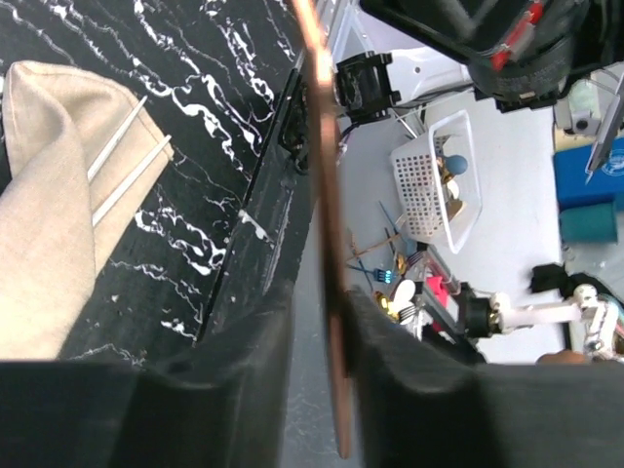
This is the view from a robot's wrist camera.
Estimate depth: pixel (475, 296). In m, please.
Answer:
Pixel (475, 296) sits about 1.118 m away.
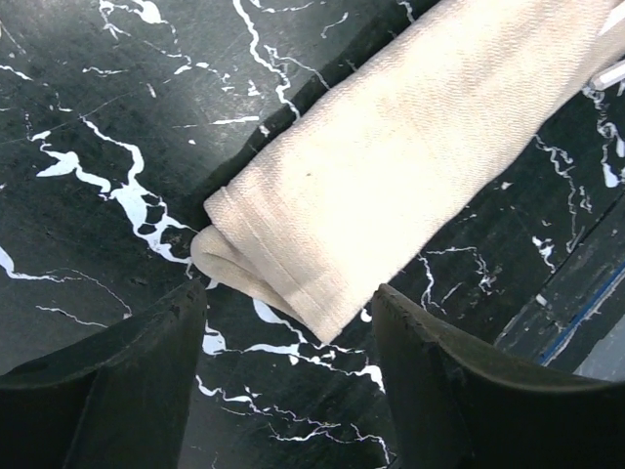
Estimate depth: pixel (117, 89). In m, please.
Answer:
Pixel (117, 89) sits about 0.136 m away.
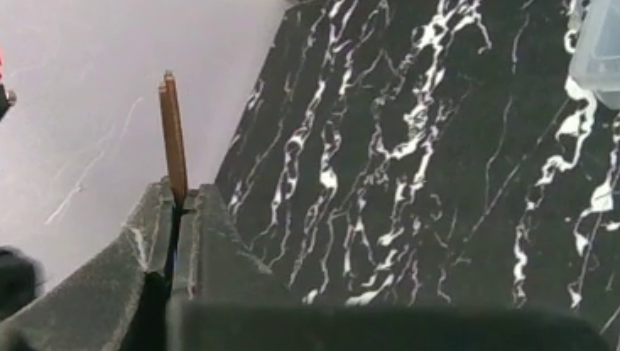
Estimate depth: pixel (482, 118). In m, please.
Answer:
Pixel (482, 118) sits about 0.555 m away.
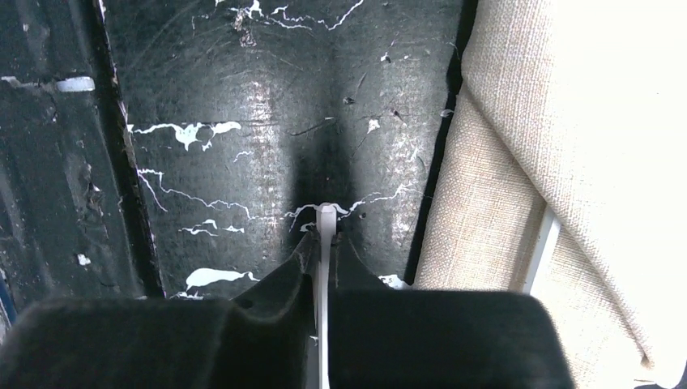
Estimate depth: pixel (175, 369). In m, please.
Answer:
Pixel (175, 369) sits about 0.029 m away.
